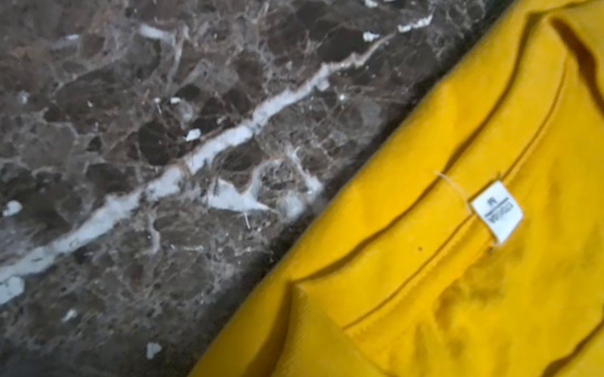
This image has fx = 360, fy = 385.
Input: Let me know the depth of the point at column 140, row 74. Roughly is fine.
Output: About 11 centimeters.
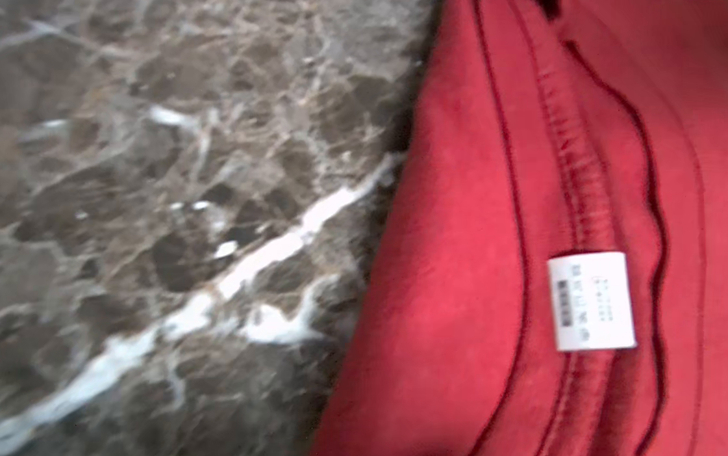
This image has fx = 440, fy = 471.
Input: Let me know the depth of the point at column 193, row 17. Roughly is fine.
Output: About 12 centimeters.
